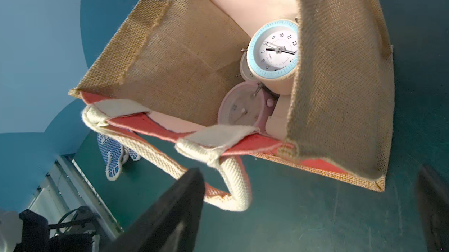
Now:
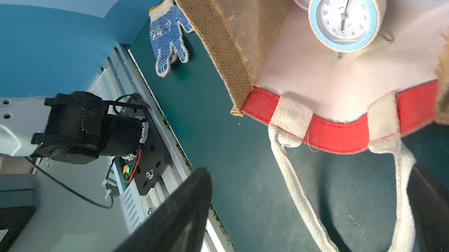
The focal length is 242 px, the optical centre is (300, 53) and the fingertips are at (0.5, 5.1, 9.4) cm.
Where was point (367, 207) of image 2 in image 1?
[307, 249]
